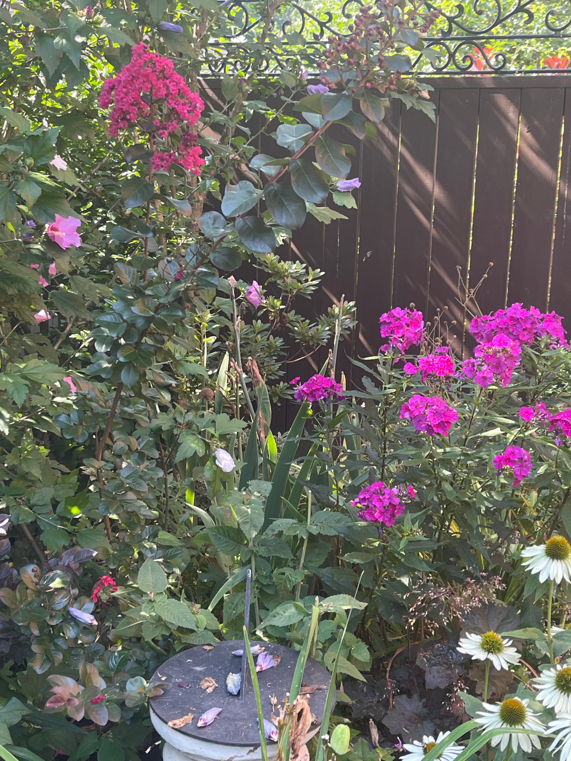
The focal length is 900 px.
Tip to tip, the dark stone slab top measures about 0.31m.
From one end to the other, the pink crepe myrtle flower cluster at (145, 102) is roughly 0.26m.
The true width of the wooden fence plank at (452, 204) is 0.14m.
